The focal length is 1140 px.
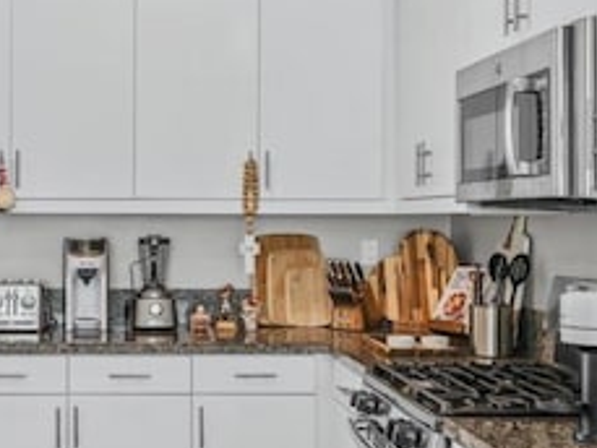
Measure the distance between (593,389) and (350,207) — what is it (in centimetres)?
217

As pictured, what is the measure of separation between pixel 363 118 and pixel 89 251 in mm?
1181

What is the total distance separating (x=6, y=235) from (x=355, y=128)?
1493 mm

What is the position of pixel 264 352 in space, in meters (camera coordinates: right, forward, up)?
(-0.13, 4.13, -0.46)

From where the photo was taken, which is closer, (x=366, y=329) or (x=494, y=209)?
(x=494, y=209)

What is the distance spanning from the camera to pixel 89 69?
4310mm

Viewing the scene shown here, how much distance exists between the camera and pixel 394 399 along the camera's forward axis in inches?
123

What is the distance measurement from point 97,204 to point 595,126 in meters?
2.31

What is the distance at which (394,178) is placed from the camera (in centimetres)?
449

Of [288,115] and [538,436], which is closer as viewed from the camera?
[538,436]

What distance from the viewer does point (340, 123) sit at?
4.47 metres

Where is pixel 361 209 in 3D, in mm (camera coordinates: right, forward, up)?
(234, 4485, 56)

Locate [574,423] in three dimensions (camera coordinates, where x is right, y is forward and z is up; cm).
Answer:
(59, 261, -44)

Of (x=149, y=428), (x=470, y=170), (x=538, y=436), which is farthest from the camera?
(x=149, y=428)

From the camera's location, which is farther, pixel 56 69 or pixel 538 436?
pixel 56 69

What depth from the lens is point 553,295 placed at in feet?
11.8

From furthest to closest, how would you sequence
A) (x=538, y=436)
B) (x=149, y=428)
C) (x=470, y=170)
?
(x=149, y=428), (x=470, y=170), (x=538, y=436)

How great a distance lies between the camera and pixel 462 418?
2.64m

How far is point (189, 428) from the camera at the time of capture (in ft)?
13.4

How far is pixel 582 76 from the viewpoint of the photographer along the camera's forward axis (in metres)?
2.56

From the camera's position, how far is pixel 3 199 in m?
4.23

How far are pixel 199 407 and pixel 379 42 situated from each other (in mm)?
1567

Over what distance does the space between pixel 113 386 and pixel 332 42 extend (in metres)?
1.56
